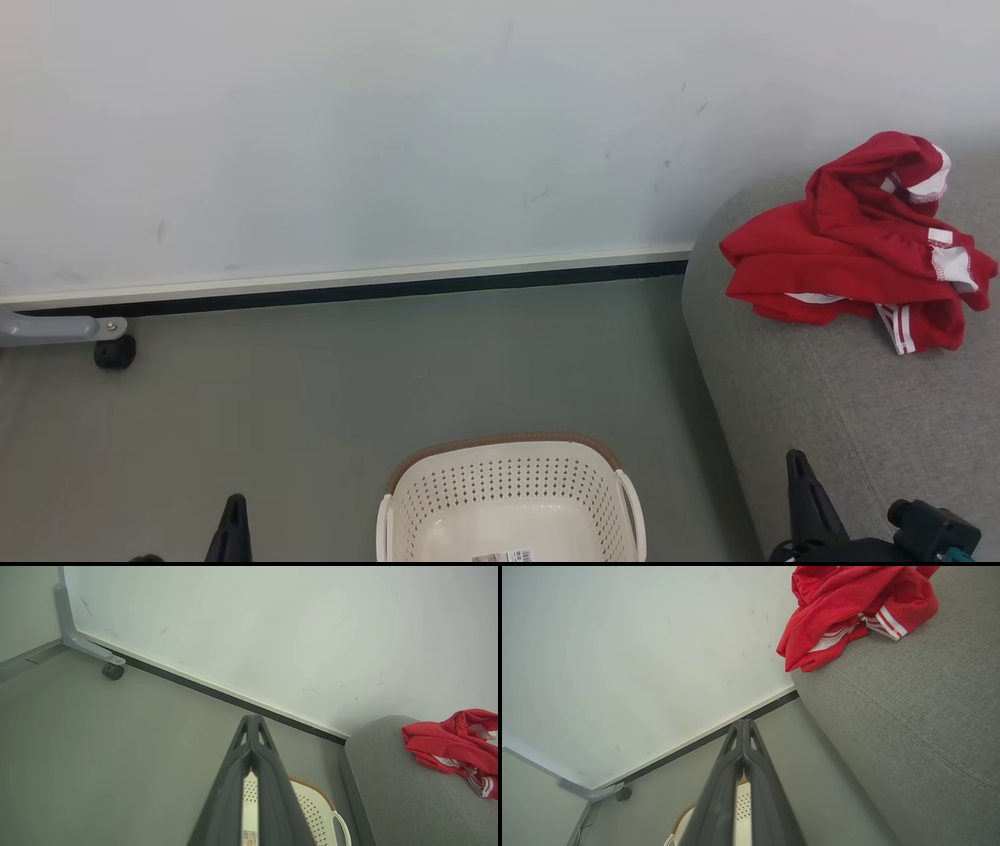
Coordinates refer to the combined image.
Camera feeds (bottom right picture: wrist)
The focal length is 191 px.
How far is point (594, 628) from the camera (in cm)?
54.1
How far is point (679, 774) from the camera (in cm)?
82.1
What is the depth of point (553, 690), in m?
0.630
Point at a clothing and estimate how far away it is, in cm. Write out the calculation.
Pixel: (844, 609)
Edges: (789, 619), (929, 619)
Apparent span = 929 − 789 = 140 px
Real span ≈ 19.9 cm
Distance = focal length × real span / apparent span = 191 × 19.9 / 140 = 27.1 cm
